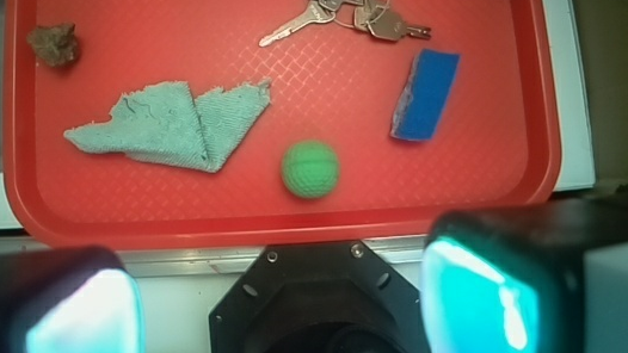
The span of the rock from edge to edge is 3.2cm.
The camera sees the rock at a depth of 27.2cm.
The 3D distance between the rock at pixel (53, 44) and the tray at pixel (220, 223) comes to 17.4cm.
